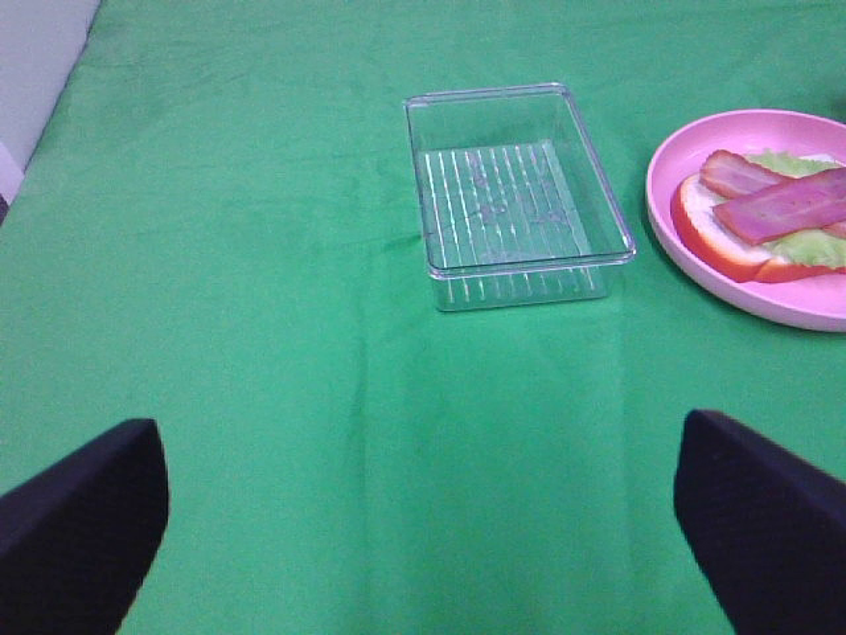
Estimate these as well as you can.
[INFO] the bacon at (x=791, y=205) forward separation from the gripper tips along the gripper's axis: 346mm
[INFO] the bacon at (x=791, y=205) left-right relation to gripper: right
